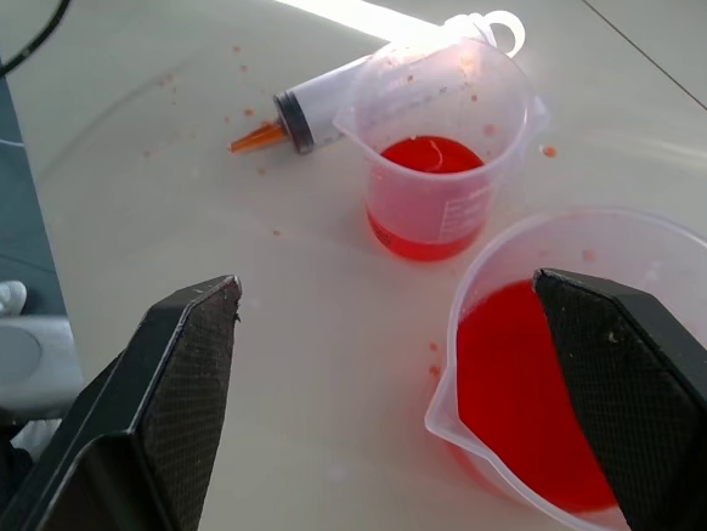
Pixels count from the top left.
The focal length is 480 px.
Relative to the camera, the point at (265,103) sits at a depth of 0.312 m.
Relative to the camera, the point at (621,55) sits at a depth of 0.319 m.
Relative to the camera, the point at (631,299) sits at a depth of 0.075 m.
